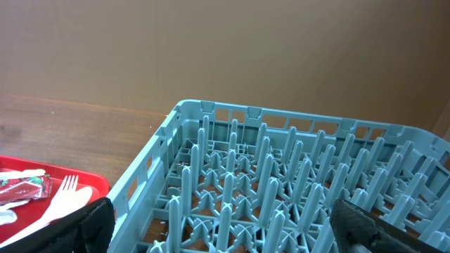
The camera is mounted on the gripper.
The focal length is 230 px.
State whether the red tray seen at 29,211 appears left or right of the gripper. left
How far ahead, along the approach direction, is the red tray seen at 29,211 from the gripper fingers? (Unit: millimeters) roughly 152 mm
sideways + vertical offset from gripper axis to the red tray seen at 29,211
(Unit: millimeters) 258 mm left, 157 mm down
